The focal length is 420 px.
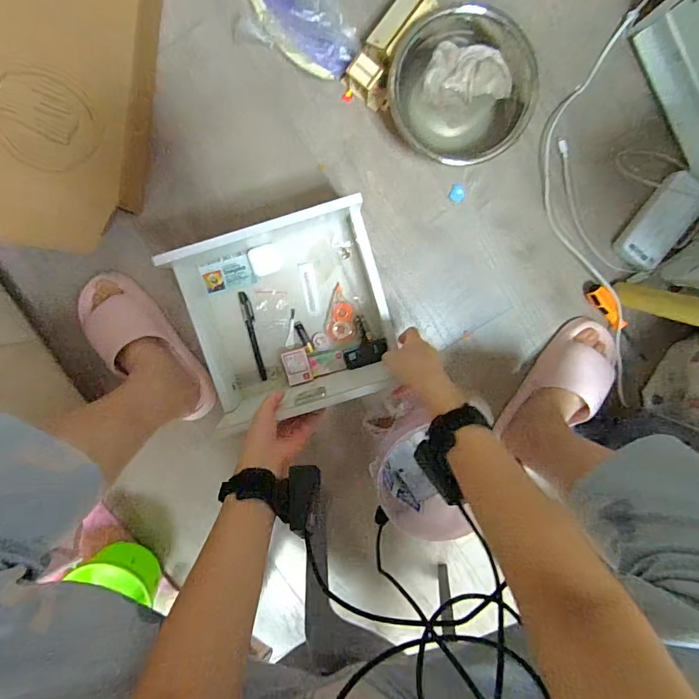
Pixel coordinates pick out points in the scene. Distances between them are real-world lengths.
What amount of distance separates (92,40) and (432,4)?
445 millimetres

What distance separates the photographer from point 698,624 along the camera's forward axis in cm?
29.2

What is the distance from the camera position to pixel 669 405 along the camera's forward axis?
2.244ft

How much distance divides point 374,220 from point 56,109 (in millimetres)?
437

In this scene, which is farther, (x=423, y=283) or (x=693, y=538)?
(x=423, y=283)

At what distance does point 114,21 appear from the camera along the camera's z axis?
20.69 inches

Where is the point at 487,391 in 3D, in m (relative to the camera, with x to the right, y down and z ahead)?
(0.232, 0.070, 0.717)

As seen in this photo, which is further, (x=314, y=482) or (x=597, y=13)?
(x=597, y=13)

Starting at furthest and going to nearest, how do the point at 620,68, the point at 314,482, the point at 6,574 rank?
the point at 620,68 → the point at 314,482 → the point at 6,574

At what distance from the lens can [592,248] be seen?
68.3cm

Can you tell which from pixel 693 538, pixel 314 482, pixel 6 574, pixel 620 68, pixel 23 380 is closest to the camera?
pixel 6 574

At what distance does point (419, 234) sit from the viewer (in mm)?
673

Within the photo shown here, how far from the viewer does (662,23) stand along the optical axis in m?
0.585

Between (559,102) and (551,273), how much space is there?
0.257 metres

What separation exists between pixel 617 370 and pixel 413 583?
49.3 centimetres

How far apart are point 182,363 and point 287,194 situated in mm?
310

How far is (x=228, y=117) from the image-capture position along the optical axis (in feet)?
2.074

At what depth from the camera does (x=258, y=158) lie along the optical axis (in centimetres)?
64.2

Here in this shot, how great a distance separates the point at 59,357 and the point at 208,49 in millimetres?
514

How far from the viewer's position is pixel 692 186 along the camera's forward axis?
640 mm

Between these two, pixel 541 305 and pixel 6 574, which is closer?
pixel 6 574

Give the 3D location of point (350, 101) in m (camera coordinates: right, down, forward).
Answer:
(0.000, -0.374, 0.634)

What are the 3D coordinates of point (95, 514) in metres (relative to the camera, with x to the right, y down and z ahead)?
(-0.428, 0.277, 0.710)
